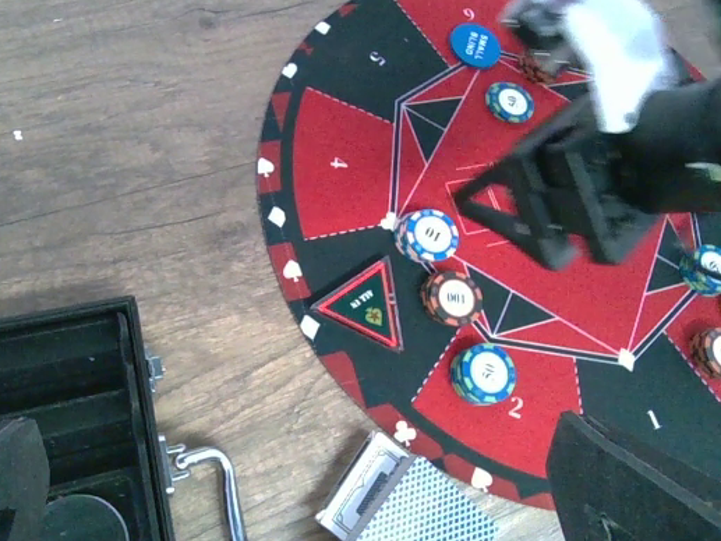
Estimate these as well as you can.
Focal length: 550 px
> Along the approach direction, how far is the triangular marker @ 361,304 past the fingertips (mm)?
263
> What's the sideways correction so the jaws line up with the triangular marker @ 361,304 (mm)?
right 47
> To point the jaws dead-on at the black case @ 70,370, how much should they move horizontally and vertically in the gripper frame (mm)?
left 138, then down 135
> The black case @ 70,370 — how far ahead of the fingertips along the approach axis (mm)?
200
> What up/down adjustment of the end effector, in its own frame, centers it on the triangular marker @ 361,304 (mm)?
down 126
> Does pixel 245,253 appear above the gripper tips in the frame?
yes
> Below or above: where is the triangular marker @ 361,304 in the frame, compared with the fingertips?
above
